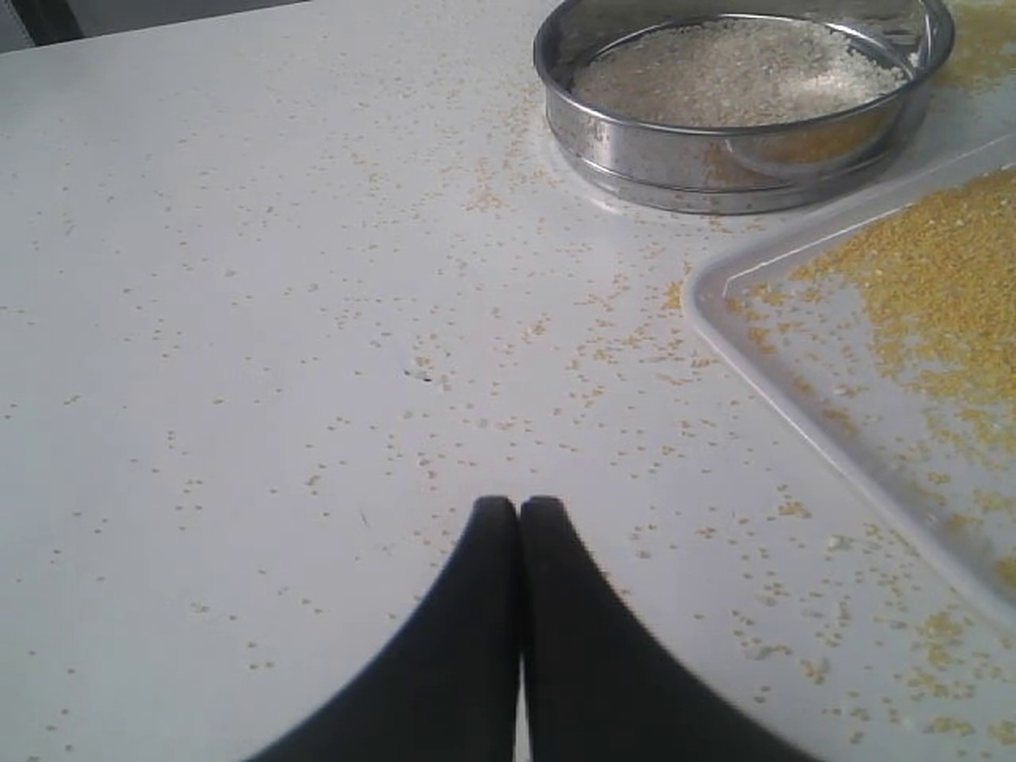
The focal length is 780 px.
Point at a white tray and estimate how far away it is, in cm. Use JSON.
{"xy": [746, 310], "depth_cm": 32.4}
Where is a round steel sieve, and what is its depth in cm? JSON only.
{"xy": [745, 99], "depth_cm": 42.7}
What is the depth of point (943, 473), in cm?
25.9
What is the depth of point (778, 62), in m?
0.448
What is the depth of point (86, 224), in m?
0.448
